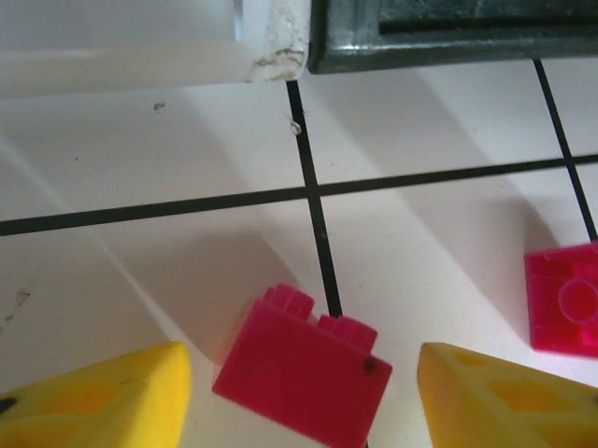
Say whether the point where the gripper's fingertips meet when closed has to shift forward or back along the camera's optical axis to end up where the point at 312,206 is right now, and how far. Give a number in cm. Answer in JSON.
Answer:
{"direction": "forward", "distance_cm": 1.8}

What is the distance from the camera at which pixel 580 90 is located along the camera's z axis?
5.68 inches

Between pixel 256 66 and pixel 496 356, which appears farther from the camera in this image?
pixel 496 356

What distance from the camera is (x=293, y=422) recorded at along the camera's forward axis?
0.084m

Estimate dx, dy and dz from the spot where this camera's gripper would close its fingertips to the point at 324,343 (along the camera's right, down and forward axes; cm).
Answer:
(0.5, -0.6, -0.6)

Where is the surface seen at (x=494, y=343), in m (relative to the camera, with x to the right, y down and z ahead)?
(0.062, 0.037, 0.115)

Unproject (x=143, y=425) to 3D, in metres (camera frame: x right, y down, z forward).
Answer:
(-0.029, 0.037, 0.069)

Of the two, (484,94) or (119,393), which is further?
(484,94)

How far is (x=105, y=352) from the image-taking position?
0.093m

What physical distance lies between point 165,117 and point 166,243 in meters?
0.038

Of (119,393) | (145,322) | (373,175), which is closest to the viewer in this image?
(119,393)

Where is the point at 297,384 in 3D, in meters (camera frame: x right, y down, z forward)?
(0.000, 0.037, 0.085)

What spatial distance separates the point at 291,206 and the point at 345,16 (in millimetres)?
52

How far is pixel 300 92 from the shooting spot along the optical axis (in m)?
0.119

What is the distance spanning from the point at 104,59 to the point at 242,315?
0.069m

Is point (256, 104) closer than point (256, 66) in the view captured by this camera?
No

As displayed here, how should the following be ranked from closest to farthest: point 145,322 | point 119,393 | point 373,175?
point 119,393
point 145,322
point 373,175

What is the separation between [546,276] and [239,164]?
0.100 meters

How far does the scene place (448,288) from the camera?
0.115 meters

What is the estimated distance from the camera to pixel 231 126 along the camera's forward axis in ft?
0.367

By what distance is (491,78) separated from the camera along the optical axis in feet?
0.447

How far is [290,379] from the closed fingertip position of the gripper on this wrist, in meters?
0.009

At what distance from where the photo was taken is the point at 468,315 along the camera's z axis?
11.5 cm

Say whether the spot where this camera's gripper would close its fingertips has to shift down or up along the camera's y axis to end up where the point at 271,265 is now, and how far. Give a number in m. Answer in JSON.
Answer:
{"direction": "up", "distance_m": 0.023}

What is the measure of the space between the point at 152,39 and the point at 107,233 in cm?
5.1

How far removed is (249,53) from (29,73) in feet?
0.146

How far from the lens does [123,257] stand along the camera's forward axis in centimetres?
9.8
